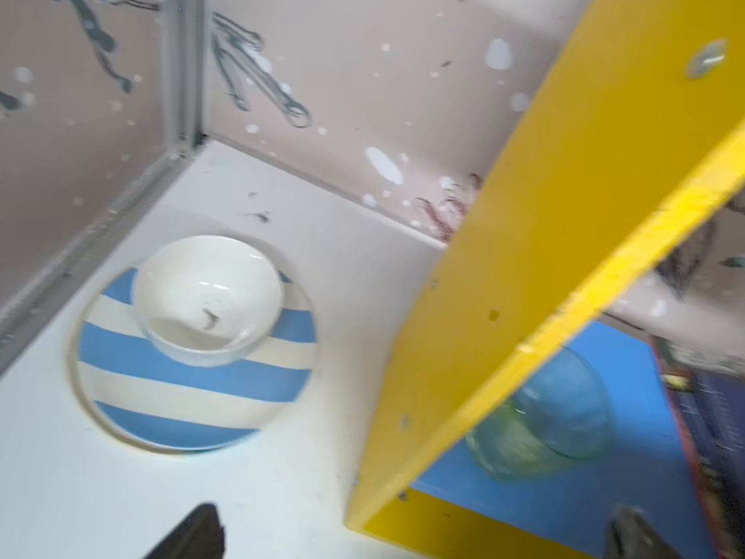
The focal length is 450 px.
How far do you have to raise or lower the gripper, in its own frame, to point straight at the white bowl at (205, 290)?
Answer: 13.0 cm down.
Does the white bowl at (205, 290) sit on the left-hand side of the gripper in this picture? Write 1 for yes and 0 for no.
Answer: 1
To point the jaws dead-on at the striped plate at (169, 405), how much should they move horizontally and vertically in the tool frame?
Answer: 21.5 cm left and 18.6 cm down.
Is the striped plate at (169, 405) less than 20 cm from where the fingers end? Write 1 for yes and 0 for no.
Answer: 0
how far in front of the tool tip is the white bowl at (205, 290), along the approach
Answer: 32.4 cm forward.
